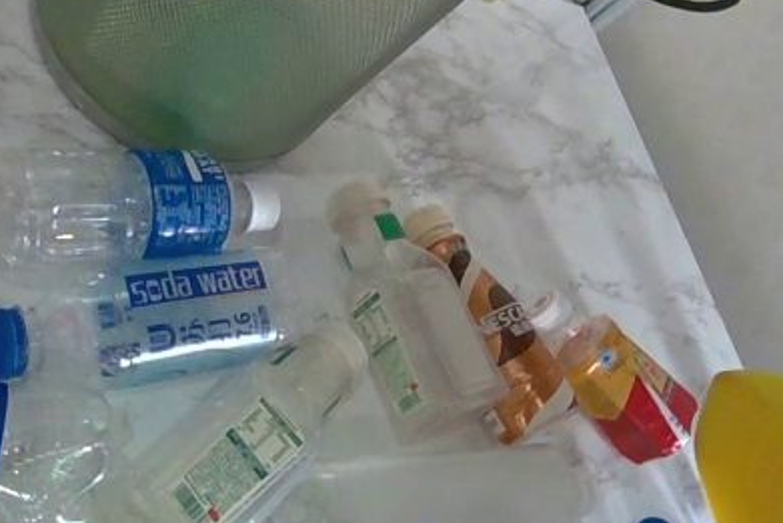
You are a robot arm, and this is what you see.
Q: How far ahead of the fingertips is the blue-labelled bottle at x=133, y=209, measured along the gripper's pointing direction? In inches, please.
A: About 10.1in
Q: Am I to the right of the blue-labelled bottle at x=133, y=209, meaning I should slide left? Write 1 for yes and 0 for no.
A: 1
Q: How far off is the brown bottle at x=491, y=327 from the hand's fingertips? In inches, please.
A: About 16.5in
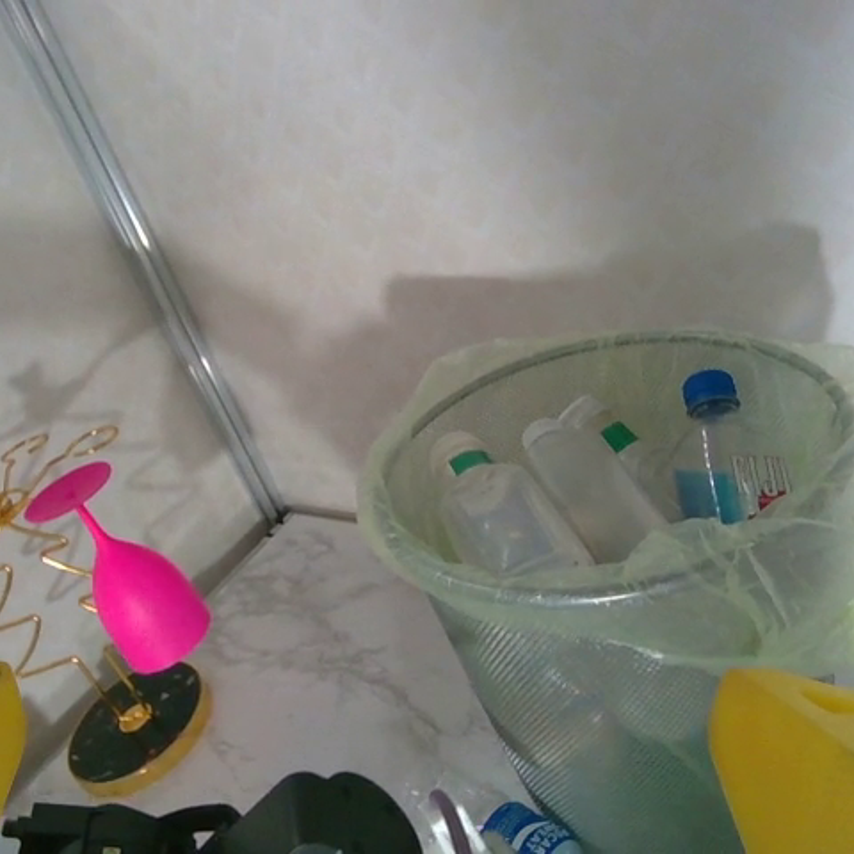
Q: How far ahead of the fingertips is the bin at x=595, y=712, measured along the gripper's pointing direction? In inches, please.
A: About 8.0in
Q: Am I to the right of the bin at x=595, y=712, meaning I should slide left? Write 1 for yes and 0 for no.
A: 0
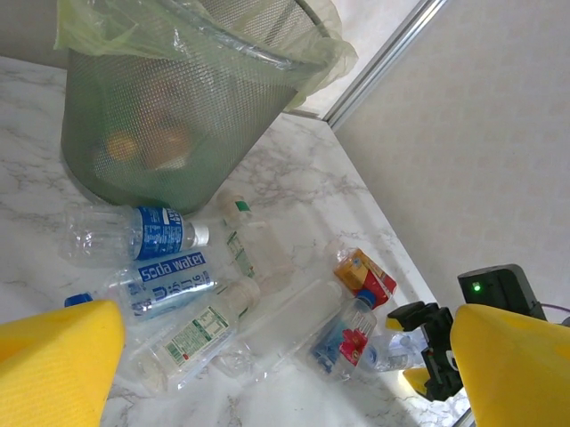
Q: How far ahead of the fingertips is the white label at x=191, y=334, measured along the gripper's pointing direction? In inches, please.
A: About 6.7in
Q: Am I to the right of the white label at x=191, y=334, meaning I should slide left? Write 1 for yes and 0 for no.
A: 1
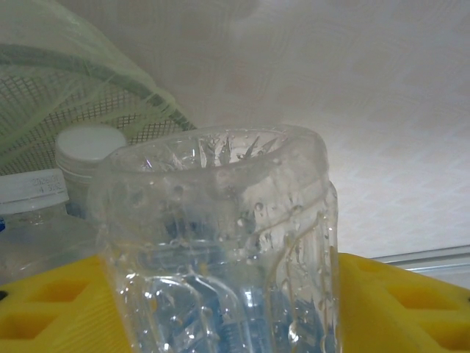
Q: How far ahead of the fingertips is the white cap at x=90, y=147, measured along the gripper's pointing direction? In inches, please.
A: About 3.1in
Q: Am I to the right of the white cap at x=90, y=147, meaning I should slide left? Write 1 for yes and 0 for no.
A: 1
